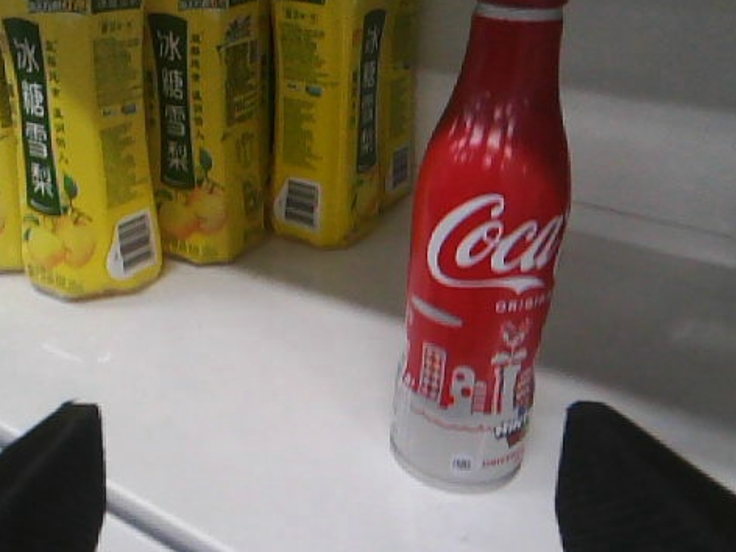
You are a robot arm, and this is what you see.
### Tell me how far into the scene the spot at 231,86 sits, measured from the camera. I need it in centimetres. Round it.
40 cm

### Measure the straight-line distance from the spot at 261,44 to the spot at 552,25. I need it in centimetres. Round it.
25 cm

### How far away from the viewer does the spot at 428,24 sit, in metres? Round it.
0.51 m

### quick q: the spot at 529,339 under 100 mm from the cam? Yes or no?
No

